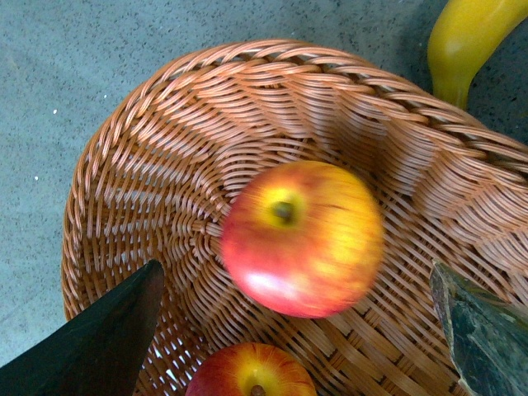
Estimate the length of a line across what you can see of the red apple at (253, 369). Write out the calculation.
True size: about 5.9 cm
Edges: (198, 369), (304, 369)
Apparent size = 304 - 198 = 106 px
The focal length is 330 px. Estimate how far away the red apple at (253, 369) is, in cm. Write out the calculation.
Depth = focal length * true size / apparent size = 330 * 5.9 / 106 = 18.4 cm
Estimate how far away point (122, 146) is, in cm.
20.0
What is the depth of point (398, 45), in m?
0.204
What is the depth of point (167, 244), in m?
0.240
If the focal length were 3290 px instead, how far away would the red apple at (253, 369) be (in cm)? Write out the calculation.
Depth = focal length * true size / apparent size = 3290 * 5.9 / 106 = 183.1 cm
